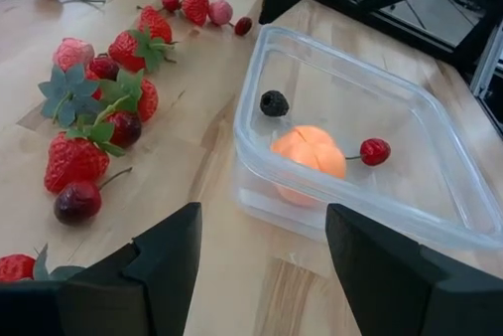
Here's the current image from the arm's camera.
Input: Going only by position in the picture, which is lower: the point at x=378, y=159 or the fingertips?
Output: The fingertips
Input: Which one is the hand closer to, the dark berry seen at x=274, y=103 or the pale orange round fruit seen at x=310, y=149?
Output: The pale orange round fruit
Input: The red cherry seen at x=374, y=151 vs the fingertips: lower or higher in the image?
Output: Higher
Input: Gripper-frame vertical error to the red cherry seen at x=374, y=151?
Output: Down: 34 millimetres
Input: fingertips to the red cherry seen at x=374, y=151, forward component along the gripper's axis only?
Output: About 177 millimetres
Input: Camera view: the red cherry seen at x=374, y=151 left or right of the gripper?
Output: Right
